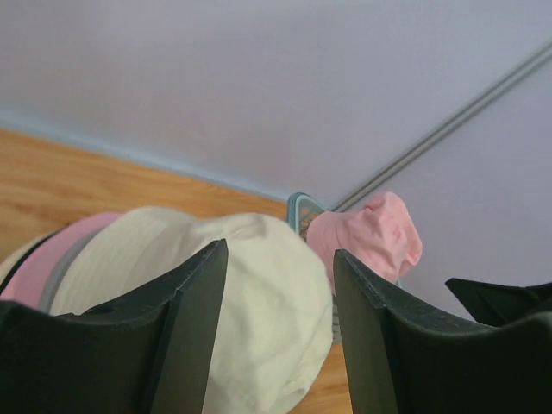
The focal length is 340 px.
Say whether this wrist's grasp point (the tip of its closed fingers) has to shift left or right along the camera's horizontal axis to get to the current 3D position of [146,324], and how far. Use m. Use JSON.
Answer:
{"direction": "left", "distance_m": 0.024}

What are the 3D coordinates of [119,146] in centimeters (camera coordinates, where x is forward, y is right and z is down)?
(61.5, -29.7, -11.7)

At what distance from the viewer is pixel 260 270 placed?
23.9 centimetres

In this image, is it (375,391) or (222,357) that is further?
(222,357)

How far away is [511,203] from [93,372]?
0.865 m

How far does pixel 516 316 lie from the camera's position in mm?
357

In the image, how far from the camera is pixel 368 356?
86mm

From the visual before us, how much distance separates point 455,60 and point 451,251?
1.395ft

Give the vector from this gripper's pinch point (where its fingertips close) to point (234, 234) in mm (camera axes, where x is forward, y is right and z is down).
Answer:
(103, -34, 0)

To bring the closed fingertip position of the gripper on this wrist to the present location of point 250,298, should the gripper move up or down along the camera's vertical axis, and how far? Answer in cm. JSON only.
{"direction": "down", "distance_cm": 4.0}

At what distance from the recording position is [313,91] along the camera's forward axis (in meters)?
0.647

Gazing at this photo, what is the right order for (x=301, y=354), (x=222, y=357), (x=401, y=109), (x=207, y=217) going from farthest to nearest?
(x=401, y=109), (x=207, y=217), (x=301, y=354), (x=222, y=357)

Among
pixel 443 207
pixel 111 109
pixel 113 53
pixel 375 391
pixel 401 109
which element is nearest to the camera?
pixel 375 391

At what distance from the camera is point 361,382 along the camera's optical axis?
9.3 centimetres

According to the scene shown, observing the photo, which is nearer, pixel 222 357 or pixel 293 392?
pixel 222 357

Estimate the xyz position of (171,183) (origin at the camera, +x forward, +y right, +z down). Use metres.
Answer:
(0.660, -0.216, -0.053)

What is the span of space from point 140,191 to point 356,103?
465mm

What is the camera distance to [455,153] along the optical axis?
833mm

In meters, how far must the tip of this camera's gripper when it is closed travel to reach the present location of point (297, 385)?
0.145

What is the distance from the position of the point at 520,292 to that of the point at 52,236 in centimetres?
47.6

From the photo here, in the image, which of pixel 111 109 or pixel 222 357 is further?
pixel 111 109

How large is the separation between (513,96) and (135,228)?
0.855 metres

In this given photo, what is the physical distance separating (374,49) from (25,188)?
60.2 centimetres

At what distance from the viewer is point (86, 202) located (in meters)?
0.514

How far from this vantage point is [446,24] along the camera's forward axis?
60.2 centimetres

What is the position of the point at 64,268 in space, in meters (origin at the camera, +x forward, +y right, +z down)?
(0.256, -0.167, 0.045)

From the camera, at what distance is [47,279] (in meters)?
0.271
